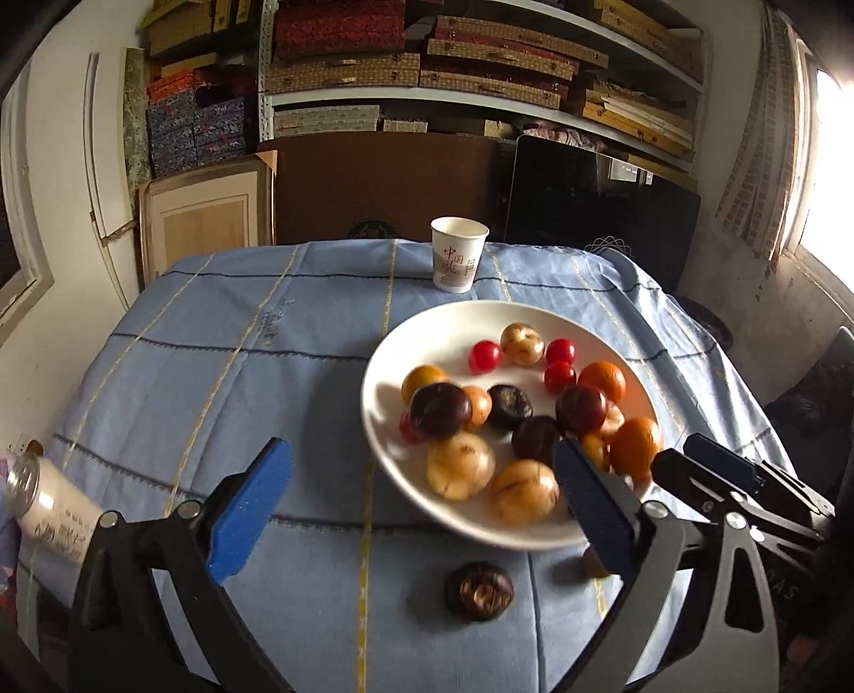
Q1. I'm curious, which is larger in real life, the dark purple fruit @ (440, 408) or the white paper cup?
A1. The white paper cup

Q2. Destination is the dark purple fruit @ (440, 408). Moving the wide white ceramic plate @ (440, 335) there: closer to the camera or farther from the camera?
A2. Closer

Q3. Quick one: is the dark purple fruit @ (440, 408) farther from the lens than the white paper cup, or closer?
A3. Closer

Q4. To place the white paper cup at the dark purple fruit @ (440, 408), would a person move it down or up in the picture?
A4. Down

